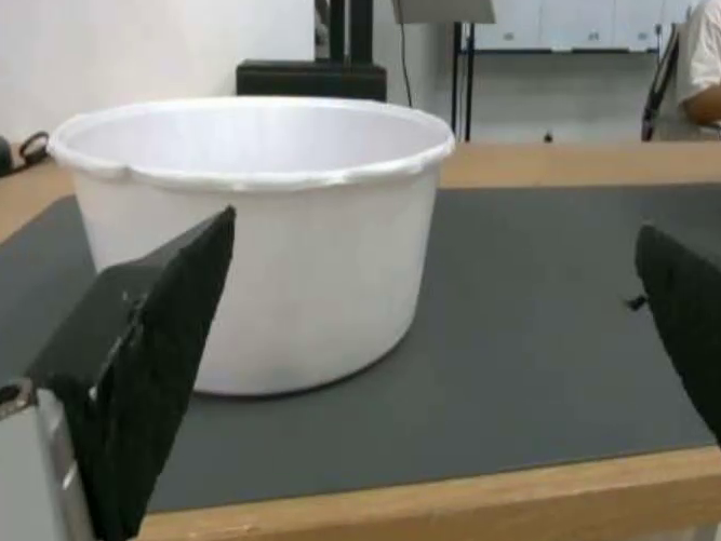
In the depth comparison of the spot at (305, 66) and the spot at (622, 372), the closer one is the spot at (622, 372).
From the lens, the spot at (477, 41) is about 282.0 centimetres away.
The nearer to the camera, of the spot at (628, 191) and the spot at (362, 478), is the spot at (362, 478).
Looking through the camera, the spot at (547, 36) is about 287.9 centimetres away.
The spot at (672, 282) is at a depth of 10.7 centimetres.
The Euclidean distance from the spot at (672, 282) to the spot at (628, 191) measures 58.5 centimetres.
